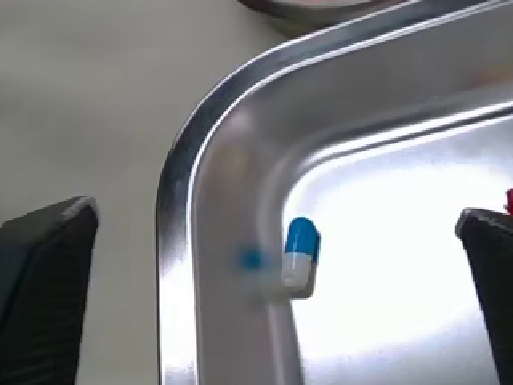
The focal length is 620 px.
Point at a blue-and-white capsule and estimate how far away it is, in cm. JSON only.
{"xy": [302, 239], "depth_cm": 17.4}
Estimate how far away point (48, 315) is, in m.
0.076
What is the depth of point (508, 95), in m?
0.175
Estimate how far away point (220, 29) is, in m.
0.235
